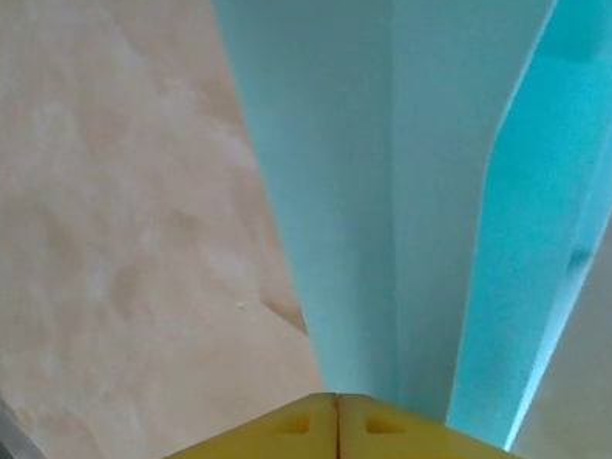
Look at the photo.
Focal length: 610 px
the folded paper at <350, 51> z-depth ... 4.3 inches
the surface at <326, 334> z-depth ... 4.6 inches
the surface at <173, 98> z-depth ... 5.6 inches
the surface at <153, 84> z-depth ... 5.8 inches
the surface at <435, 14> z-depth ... 3.8 inches
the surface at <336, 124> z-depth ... 4.4 inches
